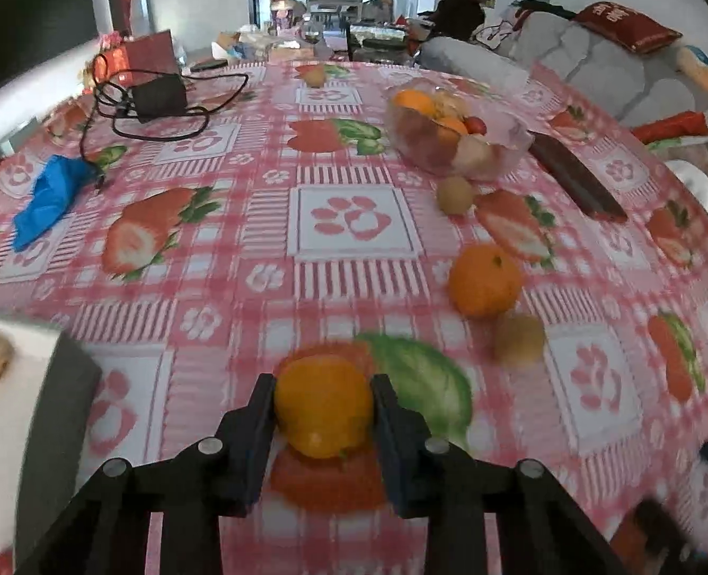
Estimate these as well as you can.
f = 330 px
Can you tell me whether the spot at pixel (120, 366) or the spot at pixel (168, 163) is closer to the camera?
Looking at the spot at pixel (120, 366) and the spot at pixel (168, 163), the camera sits closer to the spot at pixel (120, 366).
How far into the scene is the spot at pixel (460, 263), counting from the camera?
In camera coordinates, the spot at pixel (460, 263) has a depth of 14.8 centimetres.
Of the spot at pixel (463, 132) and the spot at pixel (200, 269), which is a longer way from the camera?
Of the spot at pixel (463, 132) and the spot at pixel (200, 269), the more distant from the viewpoint is the spot at pixel (463, 132).
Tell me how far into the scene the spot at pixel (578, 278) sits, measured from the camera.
From the lens, the spot at pixel (578, 278) is about 18.6 centimetres away.
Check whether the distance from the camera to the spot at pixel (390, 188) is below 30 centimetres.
Yes.
